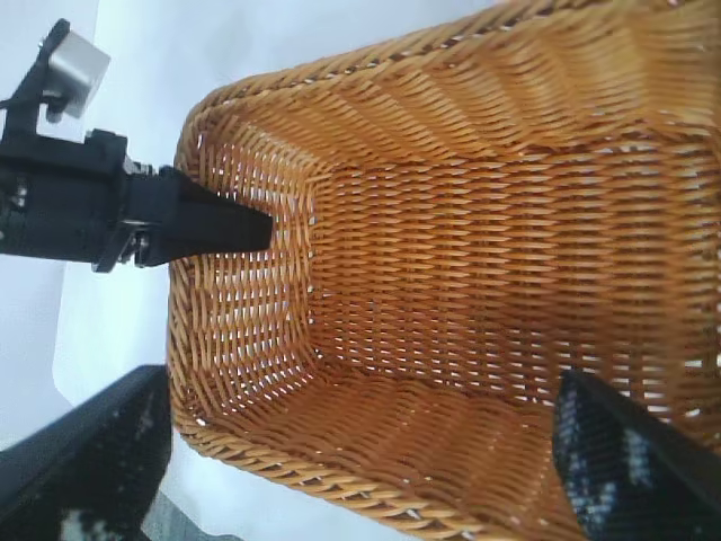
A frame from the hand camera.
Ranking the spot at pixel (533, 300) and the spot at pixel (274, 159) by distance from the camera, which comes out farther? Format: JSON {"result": "spot at pixel (274, 159)"}
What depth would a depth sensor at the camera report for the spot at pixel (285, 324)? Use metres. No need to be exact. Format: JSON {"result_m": 0.36}
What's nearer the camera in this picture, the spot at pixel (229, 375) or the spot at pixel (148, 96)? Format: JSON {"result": "spot at pixel (229, 375)"}
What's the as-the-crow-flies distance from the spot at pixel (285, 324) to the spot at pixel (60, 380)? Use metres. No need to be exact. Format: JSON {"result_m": 0.47}
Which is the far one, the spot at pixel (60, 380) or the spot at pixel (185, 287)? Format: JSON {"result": "spot at pixel (60, 380)"}
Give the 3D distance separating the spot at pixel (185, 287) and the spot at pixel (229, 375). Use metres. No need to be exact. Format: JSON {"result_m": 0.06}
